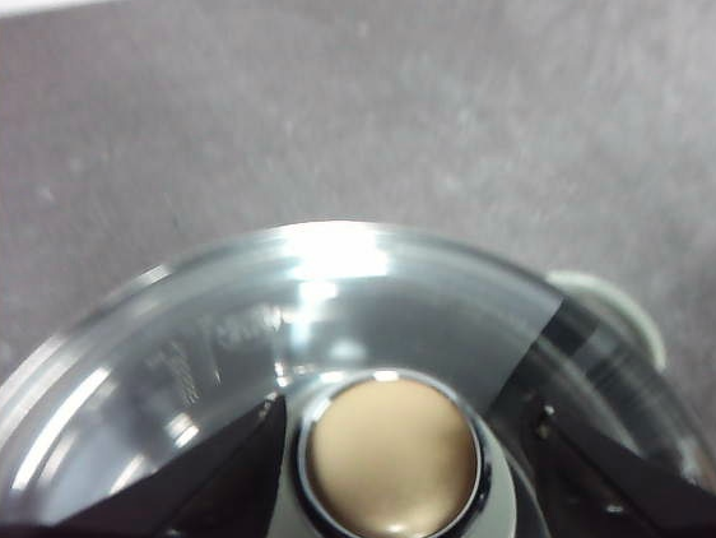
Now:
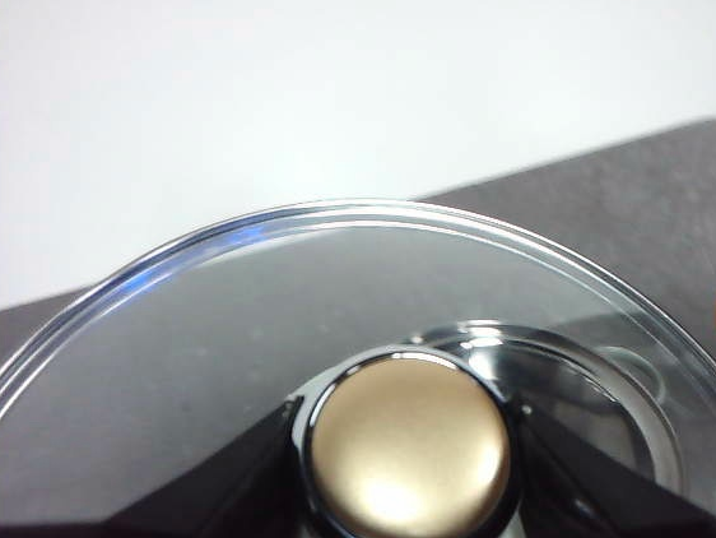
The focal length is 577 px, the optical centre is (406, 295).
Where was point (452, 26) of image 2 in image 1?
out of view
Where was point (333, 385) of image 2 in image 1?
moved
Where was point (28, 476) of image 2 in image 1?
out of view
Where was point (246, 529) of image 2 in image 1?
on the gripper
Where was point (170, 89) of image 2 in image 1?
out of view
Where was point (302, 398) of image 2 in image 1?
moved
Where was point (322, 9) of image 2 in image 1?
out of view
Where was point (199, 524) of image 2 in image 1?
on the gripper
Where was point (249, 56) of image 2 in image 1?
out of view
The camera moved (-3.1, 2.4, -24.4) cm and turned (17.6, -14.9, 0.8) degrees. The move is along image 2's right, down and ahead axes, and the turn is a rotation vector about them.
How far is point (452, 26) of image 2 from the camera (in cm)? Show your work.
Same point in image 1: out of view, so can't triangulate
Estimated depth ≈ 76.3 cm
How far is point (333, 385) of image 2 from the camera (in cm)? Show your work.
Same point in image 1: it moved, so can't triangulate
Estimated depth ≈ 11.1 cm
